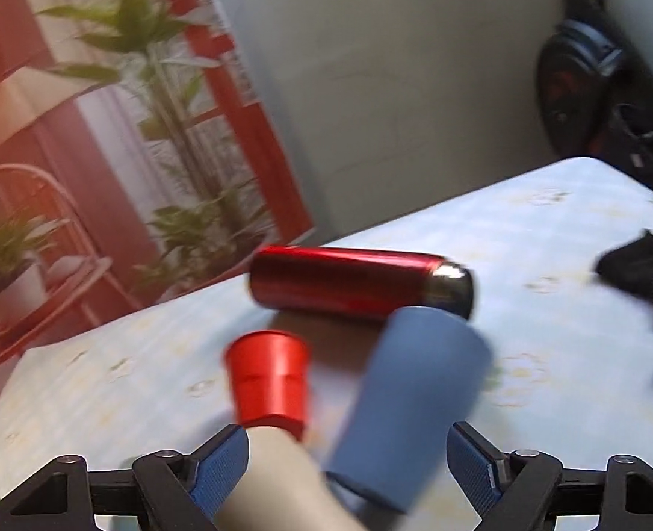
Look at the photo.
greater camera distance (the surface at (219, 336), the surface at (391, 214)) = The surface at (391, 214).
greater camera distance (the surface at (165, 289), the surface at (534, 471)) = The surface at (165, 289).
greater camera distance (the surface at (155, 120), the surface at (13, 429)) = The surface at (155, 120).
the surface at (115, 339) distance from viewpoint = 518 millimetres.
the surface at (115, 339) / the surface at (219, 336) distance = 182 millimetres.
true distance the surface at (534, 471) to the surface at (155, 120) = 993 millimetres.
